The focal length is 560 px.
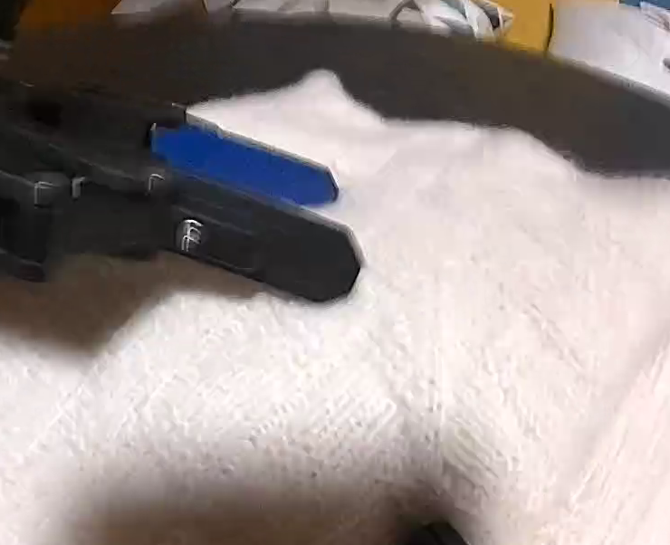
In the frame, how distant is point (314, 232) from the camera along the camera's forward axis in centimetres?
14.6

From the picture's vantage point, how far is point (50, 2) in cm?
124.6

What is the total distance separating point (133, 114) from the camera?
183 mm

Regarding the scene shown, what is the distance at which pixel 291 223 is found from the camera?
0.142 meters

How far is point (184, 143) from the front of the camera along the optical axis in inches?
7.25

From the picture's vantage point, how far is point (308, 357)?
147 millimetres

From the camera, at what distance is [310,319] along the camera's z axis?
15.6cm
